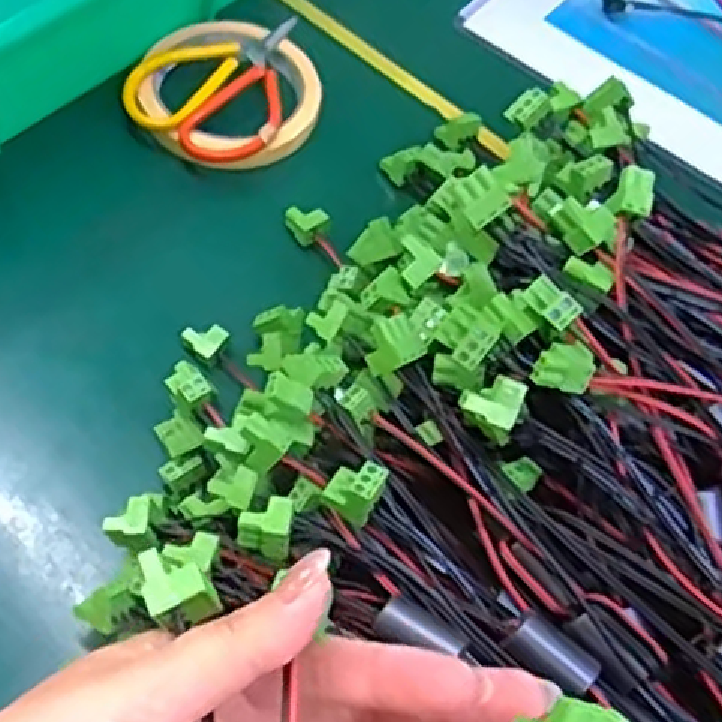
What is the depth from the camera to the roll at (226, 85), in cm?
50.5
